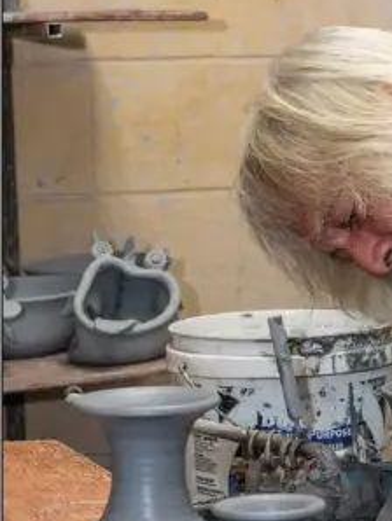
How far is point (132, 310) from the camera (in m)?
3.79
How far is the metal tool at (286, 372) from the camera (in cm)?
277.5
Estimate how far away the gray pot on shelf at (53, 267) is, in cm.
409.4
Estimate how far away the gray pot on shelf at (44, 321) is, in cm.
380.3
